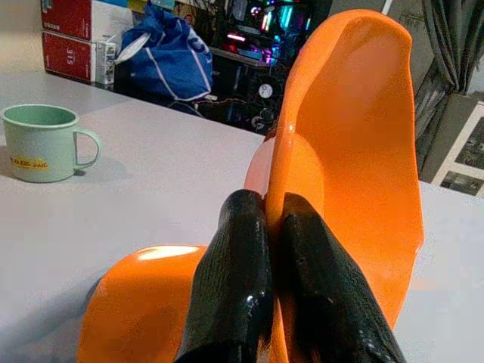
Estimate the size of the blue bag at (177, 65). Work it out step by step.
Real size ≈ 26.8 cm
Endpoints: (130, 30), (210, 90)
Apparent size = sqrt((210 - 130)^2 + (90 - 30)^2) = 100 px
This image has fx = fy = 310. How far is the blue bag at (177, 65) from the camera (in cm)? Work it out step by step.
Distance from the camera = focal length * real size / apparent size = 310 * 26.8 / 100 = 83.1 cm
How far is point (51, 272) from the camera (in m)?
0.259
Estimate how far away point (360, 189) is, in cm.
20.3
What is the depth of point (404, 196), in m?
0.201
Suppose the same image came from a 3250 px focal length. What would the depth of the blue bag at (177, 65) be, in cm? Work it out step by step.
Distance from the camera = focal length * real size / apparent size = 3250 * 26.8 / 100 = 871.0 cm
